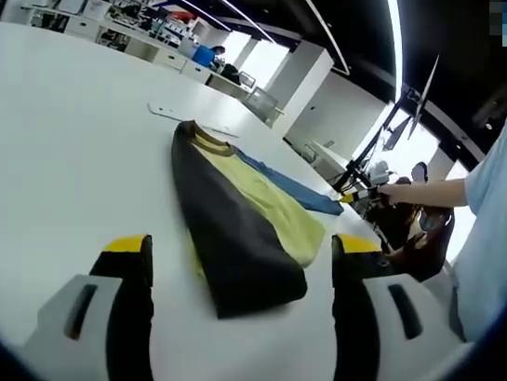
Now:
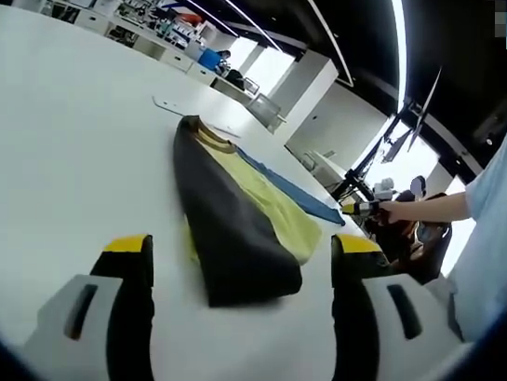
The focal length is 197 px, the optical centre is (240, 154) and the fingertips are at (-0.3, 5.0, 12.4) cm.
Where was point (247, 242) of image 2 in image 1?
[251, 251]
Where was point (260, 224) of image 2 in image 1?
[262, 231]
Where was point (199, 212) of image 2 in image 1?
[201, 222]
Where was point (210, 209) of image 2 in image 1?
[212, 218]
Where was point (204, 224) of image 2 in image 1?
[206, 234]
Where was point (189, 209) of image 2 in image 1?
[191, 220]
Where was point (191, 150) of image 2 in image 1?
[189, 157]
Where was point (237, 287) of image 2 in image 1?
[243, 297]
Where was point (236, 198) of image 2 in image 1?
[238, 206]
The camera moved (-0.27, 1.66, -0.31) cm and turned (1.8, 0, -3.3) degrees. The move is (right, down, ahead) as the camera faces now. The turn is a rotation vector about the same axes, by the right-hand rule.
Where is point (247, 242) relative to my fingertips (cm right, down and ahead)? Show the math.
In image 1: (251, 251)
Lens distortion: too large to triangulate
Depth by eye ≈ 17.9 cm
Right of the camera ≈ 0.8 cm
Down from the camera ≈ 8.7 cm
From the fingertips = (right, down, depth) − fingertips = (0.8, 8.7, 17.9) − (-0.3, 5.0, 12.4) = (1.1, 3.7, 5.5) cm
If I closed now, would that point be between the fingertips? no
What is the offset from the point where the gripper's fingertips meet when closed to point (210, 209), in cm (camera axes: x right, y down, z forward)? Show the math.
In image 1: (212, 218)
Lens distortion: too large to triangulate
Depth by eye ≈ 20.4 cm
Right of the camera ≈ -3.2 cm
Down from the camera ≈ 5.9 cm
From the fingertips = (right, down, depth) − fingertips = (-3.2, 5.9, 20.4) − (-0.3, 5.0, 12.4) = (-2.9, 0.9, 8.0) cm
If I closed now, would that point be between the fingertips? no
